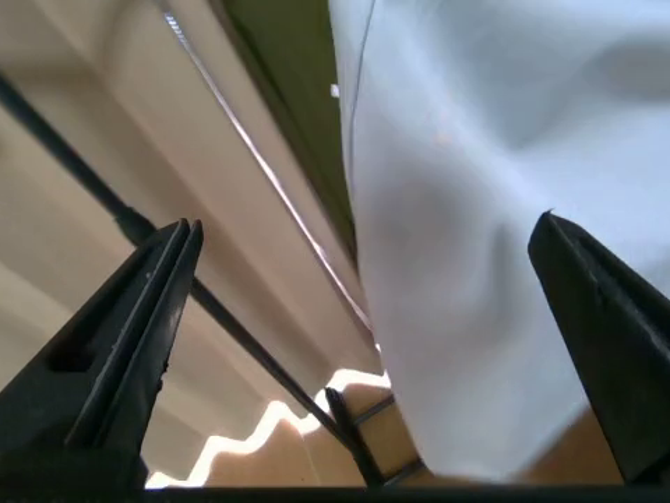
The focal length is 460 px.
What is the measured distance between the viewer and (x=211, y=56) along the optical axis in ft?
1.823

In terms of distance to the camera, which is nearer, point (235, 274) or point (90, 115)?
point (90, 115)

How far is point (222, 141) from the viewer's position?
2.058 feet

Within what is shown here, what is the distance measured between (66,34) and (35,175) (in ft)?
0.589

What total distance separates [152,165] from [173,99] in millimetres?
108

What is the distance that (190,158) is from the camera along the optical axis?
63.7 centimetres

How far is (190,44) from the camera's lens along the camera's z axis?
53.7 centimetres

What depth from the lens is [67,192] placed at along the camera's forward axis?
0.601m

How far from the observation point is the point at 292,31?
467 millimetres

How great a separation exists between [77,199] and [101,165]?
0.055 meters

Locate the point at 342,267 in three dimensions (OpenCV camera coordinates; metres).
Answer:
(0.014, 0.031, 0.879)

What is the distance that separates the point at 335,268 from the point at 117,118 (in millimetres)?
452

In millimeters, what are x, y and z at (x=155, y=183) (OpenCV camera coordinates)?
(-260, -98, 658)

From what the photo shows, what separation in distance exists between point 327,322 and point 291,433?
15.75 inches

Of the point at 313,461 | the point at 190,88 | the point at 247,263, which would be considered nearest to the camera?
the point at 190,88

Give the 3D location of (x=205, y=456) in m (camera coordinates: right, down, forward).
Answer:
(-0.341, 0.539, 1.193)

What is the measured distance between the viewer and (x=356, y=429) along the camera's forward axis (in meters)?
1.139

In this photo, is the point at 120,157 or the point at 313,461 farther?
the point at 313,461

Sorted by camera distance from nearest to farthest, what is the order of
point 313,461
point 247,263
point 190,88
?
point 190,88 < point 247,263 < point 313,461

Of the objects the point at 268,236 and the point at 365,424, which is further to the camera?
the point at 365,424

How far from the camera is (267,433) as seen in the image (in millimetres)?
1204

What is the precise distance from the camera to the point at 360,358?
112.3cm

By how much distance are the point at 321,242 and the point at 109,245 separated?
0.342 meters
